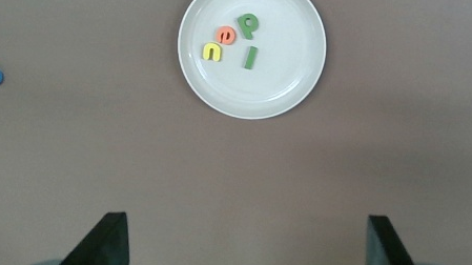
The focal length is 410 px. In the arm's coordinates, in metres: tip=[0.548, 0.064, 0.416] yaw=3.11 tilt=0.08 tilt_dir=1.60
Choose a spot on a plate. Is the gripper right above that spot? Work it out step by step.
Plate: pixel (262, 68)
Where the gripper would land: (266, 61)
Gap right in the image ≈ -0.006 m
Gap up in the image ≈ -0.011 m
Image right, in the arm's axes = (cos(yaw), sin(yaw)) = (cos(3.11), sin(3.11)) = (-1.000, 0.032)
Image up, in the arm's axes = (-sin(yaw), cos(yaw)) = (-0.032, -1.000)
Move = gap right × image right + gap up × image up = -0.006 × (-1.000, 0.032) + (-0.011) × (-0.032, -1.000) = (0.006, 0.011) m
Goal = tip + move = (0.548, 0.064) + (0.006, 0.011) = (0.554, 0.075) m
Length of the move = √(0.006² + 0.011²) = 0.013 m
Lined up (within 0.02 m)? 0.013 < 0.02, so yes
